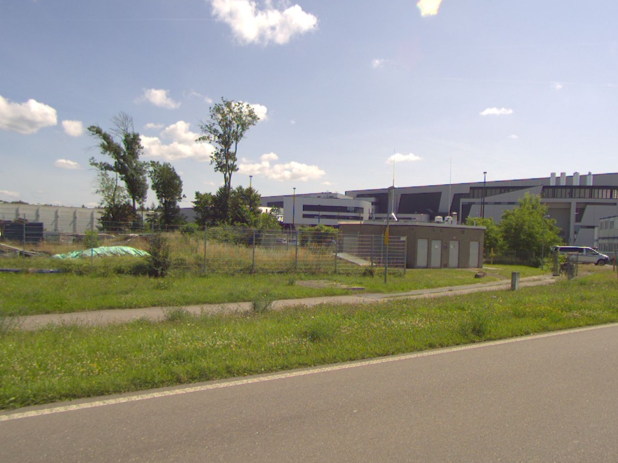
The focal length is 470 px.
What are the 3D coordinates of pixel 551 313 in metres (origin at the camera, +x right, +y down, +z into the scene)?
(4.84, 1.59, 9.59)

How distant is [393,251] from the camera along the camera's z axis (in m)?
37.0

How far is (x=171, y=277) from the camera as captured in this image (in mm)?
18397

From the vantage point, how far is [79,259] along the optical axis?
63.9ft

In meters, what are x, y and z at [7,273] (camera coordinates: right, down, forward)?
(-11.43, 1.53, 16.98)

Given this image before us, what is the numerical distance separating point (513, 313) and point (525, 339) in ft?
7.09

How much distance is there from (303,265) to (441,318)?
16554 mm

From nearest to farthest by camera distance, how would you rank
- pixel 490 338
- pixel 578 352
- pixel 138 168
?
pixel 578 352
pixel 490 338
pixel 138 168

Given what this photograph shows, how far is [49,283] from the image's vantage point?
15.9 metres

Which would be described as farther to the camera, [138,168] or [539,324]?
[138,168]

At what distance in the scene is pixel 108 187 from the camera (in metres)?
76.0

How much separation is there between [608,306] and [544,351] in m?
5.60

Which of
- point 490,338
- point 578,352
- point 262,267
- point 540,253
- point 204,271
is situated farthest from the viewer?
point 540,253

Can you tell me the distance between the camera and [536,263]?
157 ft

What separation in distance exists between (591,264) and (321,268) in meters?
34.4

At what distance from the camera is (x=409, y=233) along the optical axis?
1404 inches

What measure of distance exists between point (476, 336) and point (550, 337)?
1.27 meters

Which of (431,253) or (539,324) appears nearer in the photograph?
(539,324)

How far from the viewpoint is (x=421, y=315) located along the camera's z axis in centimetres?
918

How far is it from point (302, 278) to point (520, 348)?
16.5 meters

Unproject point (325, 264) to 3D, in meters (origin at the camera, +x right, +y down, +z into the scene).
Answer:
(0.86, 1.76, 25.82)

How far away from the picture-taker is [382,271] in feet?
90.4

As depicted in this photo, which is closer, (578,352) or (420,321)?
(578,352)
